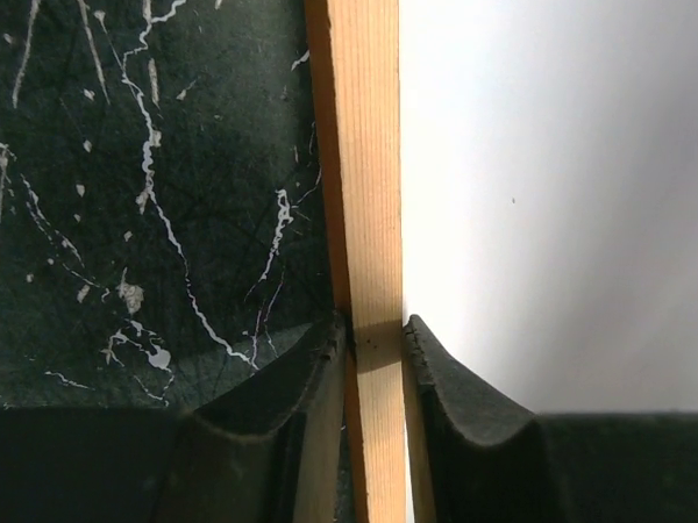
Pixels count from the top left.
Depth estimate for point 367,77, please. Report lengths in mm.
About 110mm
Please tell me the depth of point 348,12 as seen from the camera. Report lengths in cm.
About 10cm
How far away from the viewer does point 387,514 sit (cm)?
About 18cm
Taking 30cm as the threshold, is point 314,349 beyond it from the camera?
No
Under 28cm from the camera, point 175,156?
Yes
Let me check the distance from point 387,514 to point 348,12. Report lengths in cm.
About 17cm
